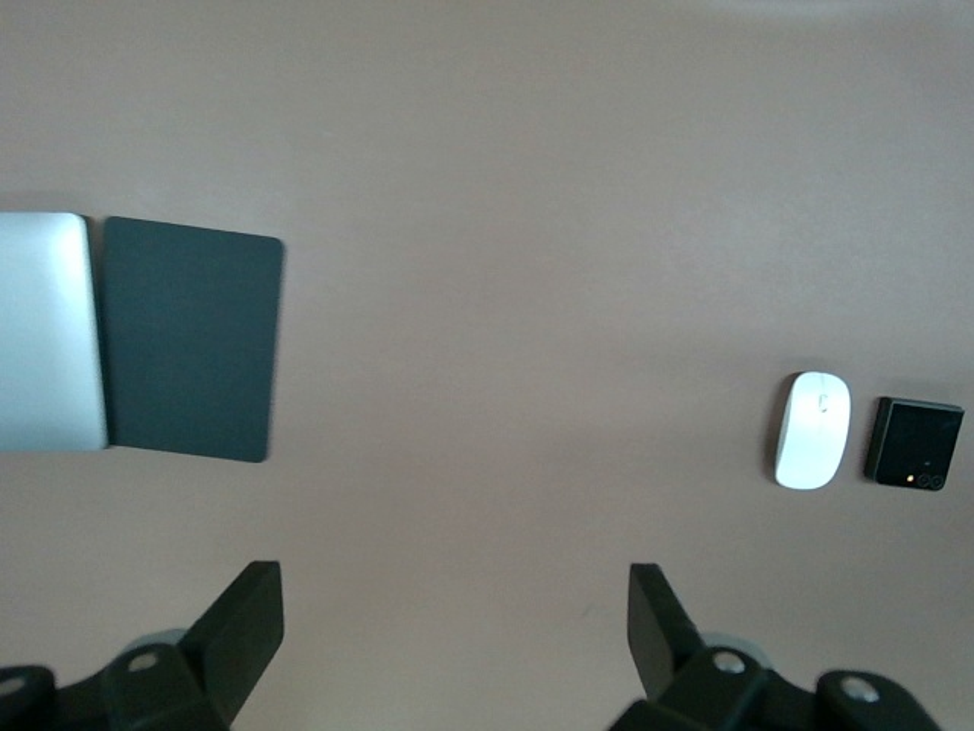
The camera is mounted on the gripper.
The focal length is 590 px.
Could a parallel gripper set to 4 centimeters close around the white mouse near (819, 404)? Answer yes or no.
no
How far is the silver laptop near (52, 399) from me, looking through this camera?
52.5 centimeters
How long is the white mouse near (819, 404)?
11.3 centimeters
